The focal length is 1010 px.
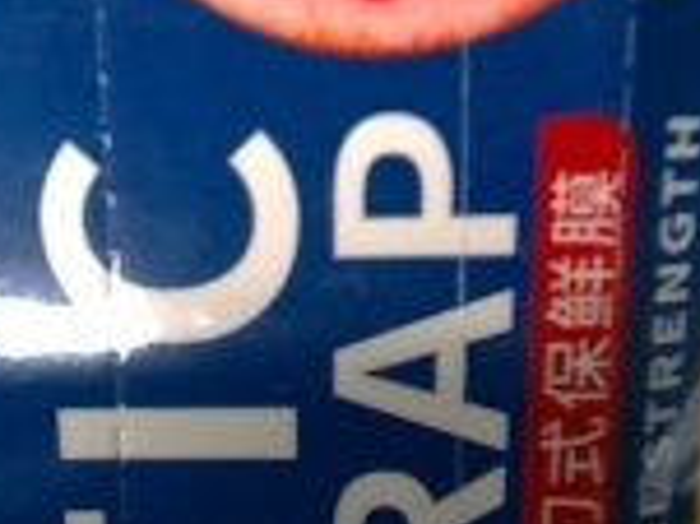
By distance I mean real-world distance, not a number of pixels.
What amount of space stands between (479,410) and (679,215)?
0.015m

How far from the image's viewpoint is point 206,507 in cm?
5.8

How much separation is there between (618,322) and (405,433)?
13mm

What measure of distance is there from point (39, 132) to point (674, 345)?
37 millimetres

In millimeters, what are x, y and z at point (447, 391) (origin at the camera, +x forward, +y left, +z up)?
(58, -5, -8)

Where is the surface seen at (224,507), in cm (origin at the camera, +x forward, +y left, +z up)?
(5.8, 0.7, -1.5)

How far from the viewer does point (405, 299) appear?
0.187 ft

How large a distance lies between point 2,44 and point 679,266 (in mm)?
39

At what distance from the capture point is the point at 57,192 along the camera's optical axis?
5.4cm

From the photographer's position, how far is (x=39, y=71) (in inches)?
2.06

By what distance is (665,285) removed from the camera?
0.059 metres

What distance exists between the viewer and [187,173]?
0.053 m

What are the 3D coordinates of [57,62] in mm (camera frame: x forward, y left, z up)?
(52, 15, 10)

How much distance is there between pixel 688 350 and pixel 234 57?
30 mm

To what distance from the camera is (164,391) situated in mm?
56

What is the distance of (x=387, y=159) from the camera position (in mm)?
54

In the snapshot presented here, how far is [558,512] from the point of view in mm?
61
